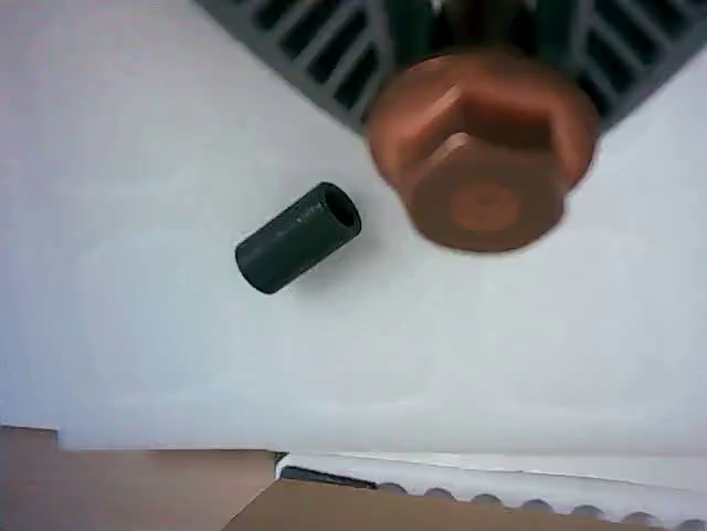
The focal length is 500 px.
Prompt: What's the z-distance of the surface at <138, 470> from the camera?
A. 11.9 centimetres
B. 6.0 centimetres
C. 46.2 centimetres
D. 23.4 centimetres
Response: D

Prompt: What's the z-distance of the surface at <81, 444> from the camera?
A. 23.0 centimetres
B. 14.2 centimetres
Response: A

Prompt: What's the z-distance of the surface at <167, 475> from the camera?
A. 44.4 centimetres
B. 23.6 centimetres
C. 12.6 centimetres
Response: B

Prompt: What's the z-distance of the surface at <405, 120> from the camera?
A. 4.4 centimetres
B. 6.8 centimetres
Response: B

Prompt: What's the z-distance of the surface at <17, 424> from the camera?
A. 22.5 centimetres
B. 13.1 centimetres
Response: A

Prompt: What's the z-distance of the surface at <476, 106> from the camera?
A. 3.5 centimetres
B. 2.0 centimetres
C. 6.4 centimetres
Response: C

